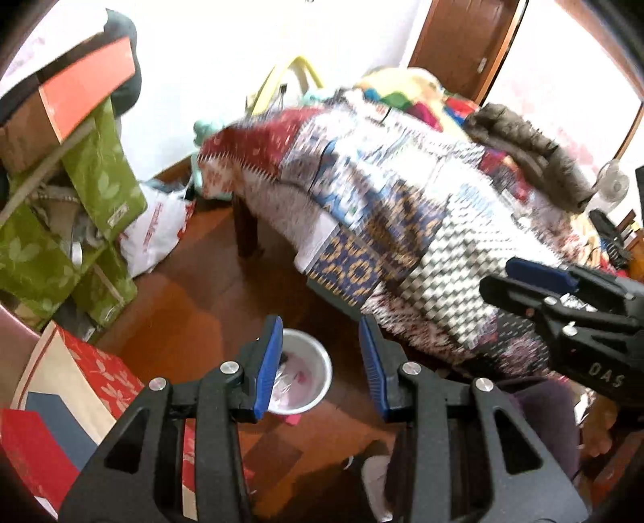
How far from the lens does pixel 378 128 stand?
549 millimetres

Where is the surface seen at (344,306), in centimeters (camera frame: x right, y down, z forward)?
(6.7, 14.4, 75.0)

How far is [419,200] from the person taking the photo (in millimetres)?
420

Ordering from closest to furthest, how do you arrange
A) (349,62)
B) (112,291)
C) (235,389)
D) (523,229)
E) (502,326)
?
1. (235,389)
2. (502,326)
3. (523,229)
4. (112,291)
5. (349,62)

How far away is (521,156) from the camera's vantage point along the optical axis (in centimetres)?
55.6

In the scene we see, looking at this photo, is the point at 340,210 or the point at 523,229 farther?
the point at 523,229

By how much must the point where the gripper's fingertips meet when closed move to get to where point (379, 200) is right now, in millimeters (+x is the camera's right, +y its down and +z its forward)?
(95, -133, 263)

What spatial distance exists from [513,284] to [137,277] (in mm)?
945

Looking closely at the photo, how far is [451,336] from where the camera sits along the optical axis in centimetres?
40.4

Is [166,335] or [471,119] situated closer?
[166,335]

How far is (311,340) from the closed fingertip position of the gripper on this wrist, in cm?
41.0

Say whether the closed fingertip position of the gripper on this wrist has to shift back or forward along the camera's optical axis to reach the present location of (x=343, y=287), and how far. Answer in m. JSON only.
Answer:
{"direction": "forward", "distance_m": 0.307}

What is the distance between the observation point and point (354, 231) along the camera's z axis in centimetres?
41.6

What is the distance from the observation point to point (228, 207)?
3.034 ft

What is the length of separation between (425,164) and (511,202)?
0.897 feet

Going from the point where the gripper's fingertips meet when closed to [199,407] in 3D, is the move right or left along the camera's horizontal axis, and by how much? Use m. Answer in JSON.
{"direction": "left", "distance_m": 0.036}

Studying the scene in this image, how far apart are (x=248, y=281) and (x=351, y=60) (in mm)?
1804

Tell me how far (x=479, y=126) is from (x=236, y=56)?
1062mm

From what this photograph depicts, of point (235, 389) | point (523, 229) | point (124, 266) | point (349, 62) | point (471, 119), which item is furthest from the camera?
point (349, 62)

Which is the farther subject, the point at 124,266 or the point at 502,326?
the point at 124,266

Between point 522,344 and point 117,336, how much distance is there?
3.550 ft

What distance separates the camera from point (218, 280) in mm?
751

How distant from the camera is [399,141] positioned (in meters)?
0.502

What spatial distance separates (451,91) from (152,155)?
296.9cm

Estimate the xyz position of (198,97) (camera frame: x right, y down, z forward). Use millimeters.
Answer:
(-528, -689, 789)

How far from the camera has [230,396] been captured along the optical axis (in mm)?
67

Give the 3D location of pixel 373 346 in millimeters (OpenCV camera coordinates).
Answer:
(20, 35, 92)
